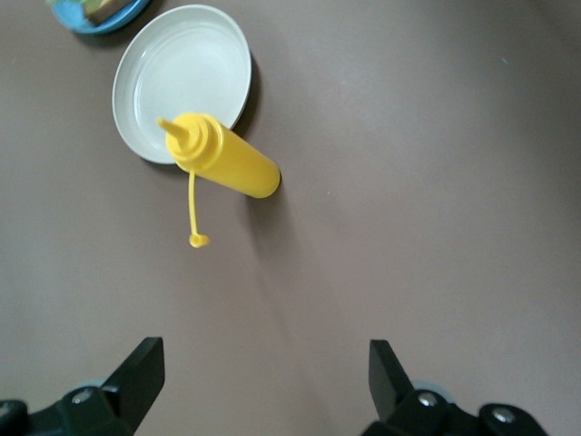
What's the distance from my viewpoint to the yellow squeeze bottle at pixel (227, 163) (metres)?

0.29 metres or so.

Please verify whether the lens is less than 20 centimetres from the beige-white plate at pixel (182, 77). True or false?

False.

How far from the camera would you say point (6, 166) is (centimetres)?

About 54 centimetres.

